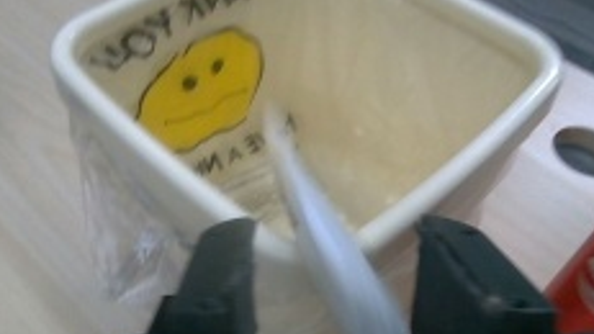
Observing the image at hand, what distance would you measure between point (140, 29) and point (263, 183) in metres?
0.14

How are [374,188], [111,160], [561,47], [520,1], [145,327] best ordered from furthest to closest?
[520,1]
[561,47]
[374,188]
[145,327]
[111,160]

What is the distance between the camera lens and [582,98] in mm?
445

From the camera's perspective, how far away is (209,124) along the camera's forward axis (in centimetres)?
32.2

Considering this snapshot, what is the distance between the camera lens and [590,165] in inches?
16.19

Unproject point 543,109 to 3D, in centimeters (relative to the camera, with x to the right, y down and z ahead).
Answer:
(9.3, -2.1, 21.4)

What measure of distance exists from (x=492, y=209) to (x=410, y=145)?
0.09 metres

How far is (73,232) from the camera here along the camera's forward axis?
1.097 ft

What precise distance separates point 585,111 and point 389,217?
33.5 centimetres

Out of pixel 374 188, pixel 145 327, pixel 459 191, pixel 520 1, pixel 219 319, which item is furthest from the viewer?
pixel 520 1

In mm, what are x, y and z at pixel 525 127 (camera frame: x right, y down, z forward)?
(83, -14, 207)

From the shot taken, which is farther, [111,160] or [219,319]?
[111,160]

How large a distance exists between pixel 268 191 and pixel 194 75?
0.10 m

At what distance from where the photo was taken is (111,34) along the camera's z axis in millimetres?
241

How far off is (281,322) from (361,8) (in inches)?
6.88

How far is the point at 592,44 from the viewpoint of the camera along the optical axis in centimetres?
160.0

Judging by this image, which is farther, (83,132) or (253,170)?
(253,170)

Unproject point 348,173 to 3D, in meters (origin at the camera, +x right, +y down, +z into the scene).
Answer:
(0.033, 0.005, 0.359)

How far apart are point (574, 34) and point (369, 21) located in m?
1.55

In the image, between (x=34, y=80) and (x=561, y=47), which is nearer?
(x=34, y=80)

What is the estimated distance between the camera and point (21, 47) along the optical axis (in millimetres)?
446

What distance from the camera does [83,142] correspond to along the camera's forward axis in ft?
0.74

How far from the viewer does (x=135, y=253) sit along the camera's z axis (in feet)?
0.72
